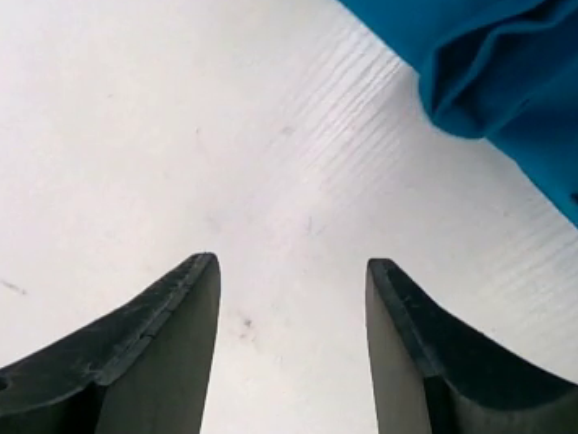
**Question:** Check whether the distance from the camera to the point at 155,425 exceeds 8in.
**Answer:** no

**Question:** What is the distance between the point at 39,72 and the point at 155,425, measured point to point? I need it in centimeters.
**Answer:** ~21.7cm

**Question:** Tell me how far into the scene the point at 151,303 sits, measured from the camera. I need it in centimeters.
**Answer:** ~11.1cm

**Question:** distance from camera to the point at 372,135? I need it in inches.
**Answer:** ~9.0in

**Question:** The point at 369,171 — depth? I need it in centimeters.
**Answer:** ~23.4cm

